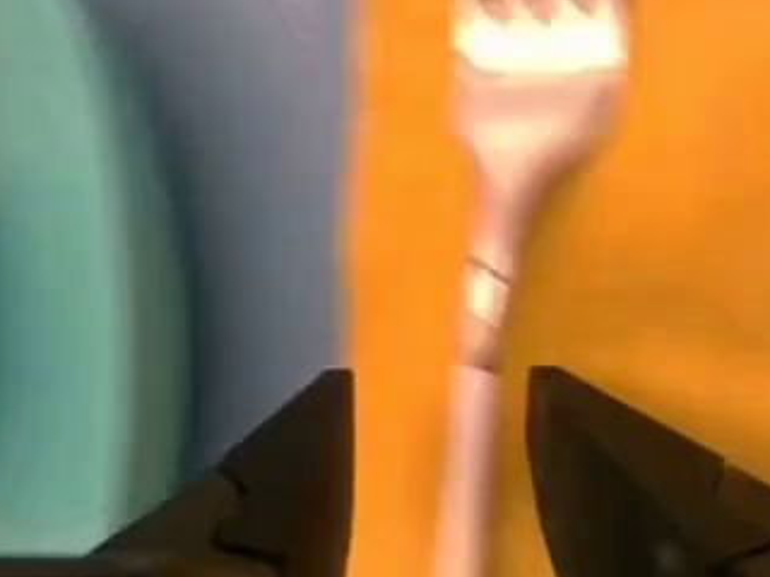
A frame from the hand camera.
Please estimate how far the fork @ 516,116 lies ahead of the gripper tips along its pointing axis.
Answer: 24 mm
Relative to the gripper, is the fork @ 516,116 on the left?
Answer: no
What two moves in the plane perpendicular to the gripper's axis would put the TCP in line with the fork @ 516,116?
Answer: 13 mm right, 35 mm up
